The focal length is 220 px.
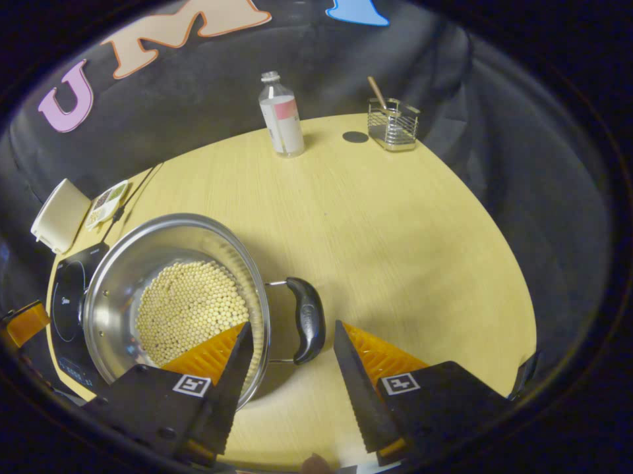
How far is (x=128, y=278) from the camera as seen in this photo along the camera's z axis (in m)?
0.204

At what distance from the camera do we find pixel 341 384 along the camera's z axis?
6.56 inches

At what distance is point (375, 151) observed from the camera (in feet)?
1.221

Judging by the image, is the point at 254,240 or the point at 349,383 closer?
the point at 349,383

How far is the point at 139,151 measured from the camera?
1.256ft

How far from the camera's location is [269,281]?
240mm

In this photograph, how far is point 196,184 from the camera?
14.28 inches

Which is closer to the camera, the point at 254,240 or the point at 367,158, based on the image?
the point at 254,240

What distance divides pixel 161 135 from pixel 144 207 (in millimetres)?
231

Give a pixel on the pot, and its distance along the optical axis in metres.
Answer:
(187, 296), 0.232 metres

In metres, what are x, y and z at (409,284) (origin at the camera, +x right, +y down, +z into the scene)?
(0.110, 0.061, 0.225)

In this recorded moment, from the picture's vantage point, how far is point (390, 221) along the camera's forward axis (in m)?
0.277

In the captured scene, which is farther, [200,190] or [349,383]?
[200,190]

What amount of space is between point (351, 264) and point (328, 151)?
262 mm

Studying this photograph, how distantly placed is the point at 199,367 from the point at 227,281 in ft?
0.583

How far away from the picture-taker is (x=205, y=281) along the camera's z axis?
0.801 ft

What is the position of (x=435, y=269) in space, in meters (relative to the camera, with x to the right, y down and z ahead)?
(0.149, 0.044, 0.232)

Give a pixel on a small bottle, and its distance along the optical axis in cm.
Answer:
(281, 116), 29.6 cm

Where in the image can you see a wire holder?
[393, 124]

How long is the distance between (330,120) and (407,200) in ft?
1.109
